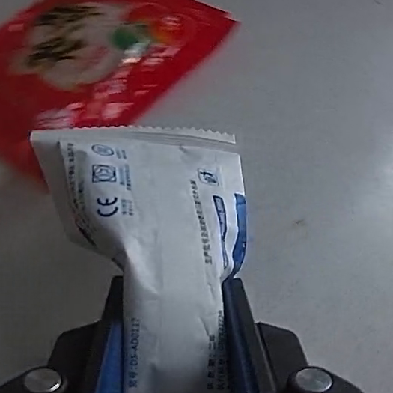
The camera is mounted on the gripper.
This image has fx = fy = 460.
> Of the two, point <118, 352> and the red wrapper near <81, 58>, which is closest to the camera?
point <118, 352>
> I need to know: is point <276, 46> nearer the camera than the white sachet near <160, 239> is? (yes/no)
no
> I need the actual distance from point <276, 46> to the red wrapper near <81, 58>, not the on-screen one. Answer in inches.
3.6 inches
> point <286, 233> or point <72, 170> nearer to camera
point <72, 170>
> Checking: how far is point <74, 61> from my camera right now, in inches?
6.9 inches
> At what distance from the camera does point <239, 64> appear, in inches?
7.8 inches
> Estimate the distance between the camera and point <266, 138>. Answer in inches.
7.0 inches
